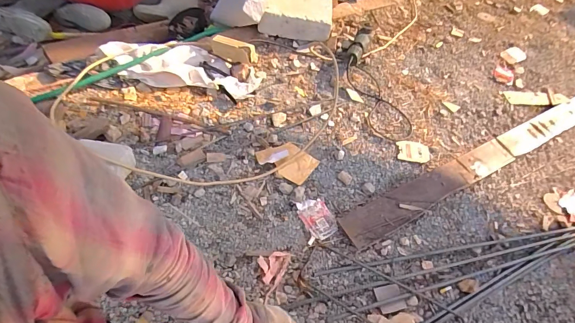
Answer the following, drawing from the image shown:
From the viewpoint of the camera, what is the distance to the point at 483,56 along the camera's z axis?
1.310 meters

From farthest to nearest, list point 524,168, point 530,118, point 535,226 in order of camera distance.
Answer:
point 530,118 → point 524,168 → point 535,226

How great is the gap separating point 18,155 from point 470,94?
1.297 m

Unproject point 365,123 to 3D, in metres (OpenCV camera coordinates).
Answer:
(0.246, -0.120, 1.056)

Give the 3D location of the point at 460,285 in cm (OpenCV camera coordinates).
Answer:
(39.8, 28.5, 77.4)

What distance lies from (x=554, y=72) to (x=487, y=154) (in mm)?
589

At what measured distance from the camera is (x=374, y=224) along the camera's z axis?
84.5 centimetres

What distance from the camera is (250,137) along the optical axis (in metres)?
0.977

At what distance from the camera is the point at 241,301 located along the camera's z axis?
491 mm

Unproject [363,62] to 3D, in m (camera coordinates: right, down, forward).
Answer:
(0.277, -0.360, 1.225)

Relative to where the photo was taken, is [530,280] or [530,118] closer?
[530,280]

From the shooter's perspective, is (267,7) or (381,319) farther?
(267,7)

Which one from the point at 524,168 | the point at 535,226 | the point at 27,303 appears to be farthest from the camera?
the point at 524,168

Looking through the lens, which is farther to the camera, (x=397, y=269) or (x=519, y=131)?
(x=519, y=131)

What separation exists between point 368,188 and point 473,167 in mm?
334

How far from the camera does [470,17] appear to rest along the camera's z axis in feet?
4.825

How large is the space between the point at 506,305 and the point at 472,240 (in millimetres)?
160

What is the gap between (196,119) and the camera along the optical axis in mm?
989

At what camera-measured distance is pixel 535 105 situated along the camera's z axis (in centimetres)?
116.0

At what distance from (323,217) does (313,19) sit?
28.34 inches

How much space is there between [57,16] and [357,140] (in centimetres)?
110.0

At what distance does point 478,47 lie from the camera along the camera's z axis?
134.4 centimetres

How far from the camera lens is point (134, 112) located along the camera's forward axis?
0.952 metres
